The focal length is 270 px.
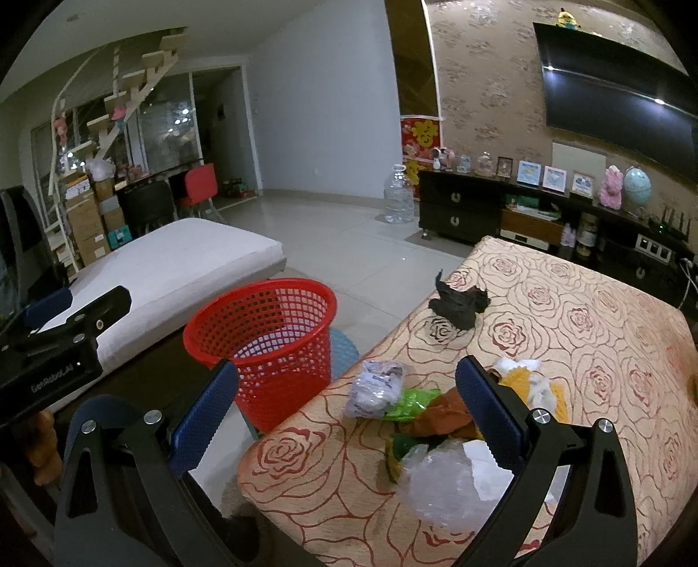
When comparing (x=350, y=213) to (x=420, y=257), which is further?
(x=350, y=213)

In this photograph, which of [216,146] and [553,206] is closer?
[553,206]

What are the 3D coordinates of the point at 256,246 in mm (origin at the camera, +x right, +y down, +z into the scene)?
(-230, -105, 657)

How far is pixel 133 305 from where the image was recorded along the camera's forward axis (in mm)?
450

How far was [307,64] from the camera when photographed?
6.673ft

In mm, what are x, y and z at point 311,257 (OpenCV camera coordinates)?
(-210, -178, 1596)

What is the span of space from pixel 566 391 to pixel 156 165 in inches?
151.65

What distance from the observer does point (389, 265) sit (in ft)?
4.568

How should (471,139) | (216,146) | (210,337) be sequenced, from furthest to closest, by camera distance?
(216,146) > (471,139) > (210,337)

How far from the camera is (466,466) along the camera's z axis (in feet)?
0.471

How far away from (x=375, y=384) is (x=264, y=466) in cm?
14.2

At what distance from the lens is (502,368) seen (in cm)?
26.5

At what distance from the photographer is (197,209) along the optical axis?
2.388 meters

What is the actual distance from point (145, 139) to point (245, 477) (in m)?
3.699

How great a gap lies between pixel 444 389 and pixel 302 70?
120.38 inches

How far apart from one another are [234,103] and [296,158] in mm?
1725

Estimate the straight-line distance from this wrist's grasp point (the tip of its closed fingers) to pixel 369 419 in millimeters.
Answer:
168

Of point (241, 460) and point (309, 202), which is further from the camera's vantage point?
point (309, 202)

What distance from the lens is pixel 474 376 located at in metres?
0.092

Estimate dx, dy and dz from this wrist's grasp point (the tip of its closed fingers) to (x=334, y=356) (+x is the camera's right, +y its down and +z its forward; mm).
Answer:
(-25, 96, 373)

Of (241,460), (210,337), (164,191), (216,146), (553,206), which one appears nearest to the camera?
(241,460)

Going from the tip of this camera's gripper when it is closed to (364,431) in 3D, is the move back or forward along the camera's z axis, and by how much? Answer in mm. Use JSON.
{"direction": "forward", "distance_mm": 120}

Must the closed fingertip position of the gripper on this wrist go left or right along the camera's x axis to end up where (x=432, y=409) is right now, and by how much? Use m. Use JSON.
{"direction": "right", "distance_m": 0.074}

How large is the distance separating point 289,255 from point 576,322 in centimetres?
155.5

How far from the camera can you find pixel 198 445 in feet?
0.214

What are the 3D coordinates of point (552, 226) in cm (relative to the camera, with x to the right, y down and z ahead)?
(105.2, -31.0, 105.2)

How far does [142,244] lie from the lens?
81.3 centimetres
